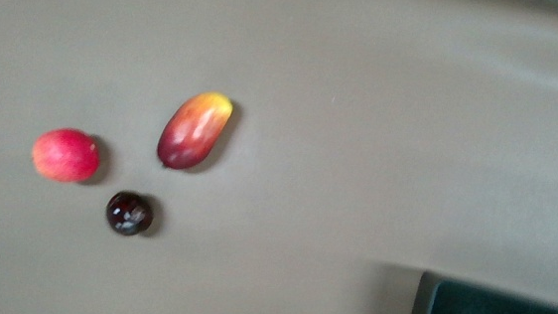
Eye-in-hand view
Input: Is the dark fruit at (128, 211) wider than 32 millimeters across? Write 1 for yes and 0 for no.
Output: 1
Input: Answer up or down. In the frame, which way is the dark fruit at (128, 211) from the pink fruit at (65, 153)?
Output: down
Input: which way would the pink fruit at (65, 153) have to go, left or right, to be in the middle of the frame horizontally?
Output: right
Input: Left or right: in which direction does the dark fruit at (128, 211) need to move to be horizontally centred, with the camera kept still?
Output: right
